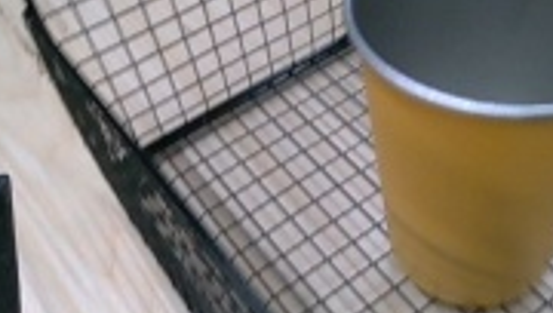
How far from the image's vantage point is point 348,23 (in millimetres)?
176

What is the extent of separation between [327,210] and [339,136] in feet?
0.141

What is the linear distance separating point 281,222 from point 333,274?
33mm

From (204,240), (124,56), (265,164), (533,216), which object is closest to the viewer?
(204,240)

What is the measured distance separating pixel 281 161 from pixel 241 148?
21mm

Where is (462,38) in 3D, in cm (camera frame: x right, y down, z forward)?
(6.3, -4.0, 22.9)

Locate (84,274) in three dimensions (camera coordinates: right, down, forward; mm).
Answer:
(-82, 50, 282)

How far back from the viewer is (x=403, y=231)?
0.228 metres

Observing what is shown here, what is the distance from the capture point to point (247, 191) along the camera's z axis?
0.990 feet

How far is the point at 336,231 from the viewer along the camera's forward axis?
0.282 meters

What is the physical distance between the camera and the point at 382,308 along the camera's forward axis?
0.256 meters

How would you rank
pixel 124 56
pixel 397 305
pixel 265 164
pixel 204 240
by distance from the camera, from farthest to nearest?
pixel 124 56 > pixel 265 164 > pixel 397 305 > pixel 204 240

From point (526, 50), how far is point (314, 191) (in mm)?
111

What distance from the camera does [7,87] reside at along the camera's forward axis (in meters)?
0.371

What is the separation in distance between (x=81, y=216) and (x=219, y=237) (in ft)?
0.221

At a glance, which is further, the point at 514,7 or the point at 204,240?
the point at 514,7

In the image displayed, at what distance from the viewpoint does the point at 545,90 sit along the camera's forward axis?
0.228 metres

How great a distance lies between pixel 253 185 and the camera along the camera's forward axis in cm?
30.3

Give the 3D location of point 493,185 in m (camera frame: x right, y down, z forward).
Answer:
(0.057, 0.008, 0.177)

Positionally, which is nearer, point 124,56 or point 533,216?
point 533,216

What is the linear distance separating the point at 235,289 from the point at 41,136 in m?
0.226

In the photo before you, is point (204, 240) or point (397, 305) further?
point (397, 305)

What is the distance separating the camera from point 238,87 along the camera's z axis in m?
0.348
